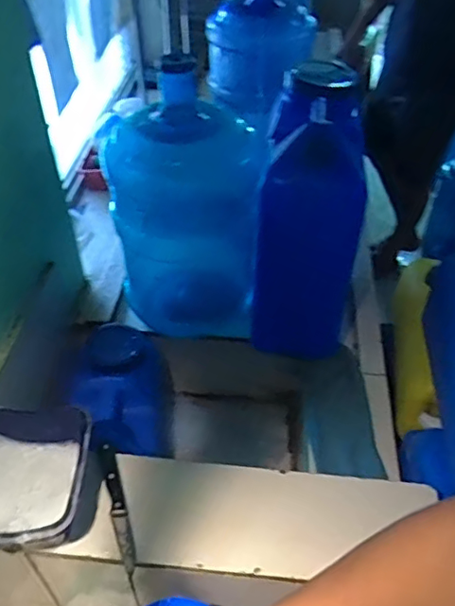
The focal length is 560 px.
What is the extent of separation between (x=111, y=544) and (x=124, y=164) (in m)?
0.562

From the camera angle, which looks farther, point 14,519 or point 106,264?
point 106,264

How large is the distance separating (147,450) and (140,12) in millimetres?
1610

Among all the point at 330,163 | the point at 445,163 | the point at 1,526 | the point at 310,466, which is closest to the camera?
the point at 1,526

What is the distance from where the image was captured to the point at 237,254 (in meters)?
1.131

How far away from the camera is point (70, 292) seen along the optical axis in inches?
41.94

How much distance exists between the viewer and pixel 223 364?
117.4 cm

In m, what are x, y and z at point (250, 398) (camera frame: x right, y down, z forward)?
(0.050, 0.213, 1.227)

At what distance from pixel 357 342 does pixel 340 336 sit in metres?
0.041

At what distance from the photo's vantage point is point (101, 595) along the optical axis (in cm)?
90.4

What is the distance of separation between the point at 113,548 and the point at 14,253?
0.555 m

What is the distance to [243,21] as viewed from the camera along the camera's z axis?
4.472ft

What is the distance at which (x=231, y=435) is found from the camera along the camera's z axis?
1174mm

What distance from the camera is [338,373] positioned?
105.0cm

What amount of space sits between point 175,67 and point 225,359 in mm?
564

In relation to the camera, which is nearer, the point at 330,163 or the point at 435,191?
the point at 330,163

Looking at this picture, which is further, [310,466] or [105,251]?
[105,251]

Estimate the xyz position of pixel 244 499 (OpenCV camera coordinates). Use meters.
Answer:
(0.021, 0.241, 0.670)

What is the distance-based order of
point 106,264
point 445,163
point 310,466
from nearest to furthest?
point 310,466
point 106,264
point 445,163

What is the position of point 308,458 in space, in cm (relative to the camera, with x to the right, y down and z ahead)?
(14.3, 27.3, 96.6)

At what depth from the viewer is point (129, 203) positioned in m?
0.916

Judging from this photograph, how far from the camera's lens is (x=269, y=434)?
3.839ft

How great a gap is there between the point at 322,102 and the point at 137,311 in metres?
0.504
